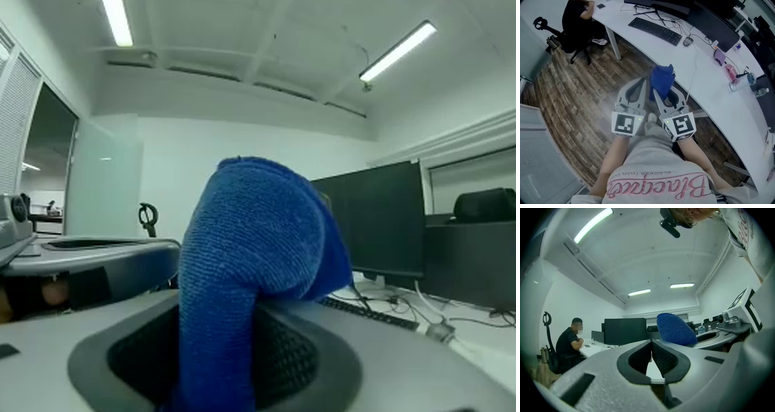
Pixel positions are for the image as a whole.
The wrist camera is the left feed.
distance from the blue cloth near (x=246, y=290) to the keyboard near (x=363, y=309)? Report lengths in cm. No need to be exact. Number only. 65
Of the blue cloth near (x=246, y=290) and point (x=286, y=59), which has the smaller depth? blue cloth near (x=246, y=290)
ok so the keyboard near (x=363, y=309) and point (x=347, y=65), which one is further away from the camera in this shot point (x=347, y=65)
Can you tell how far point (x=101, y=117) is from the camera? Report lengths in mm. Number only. 2031
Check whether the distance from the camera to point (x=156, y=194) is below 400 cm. yes
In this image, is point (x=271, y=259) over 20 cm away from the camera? no
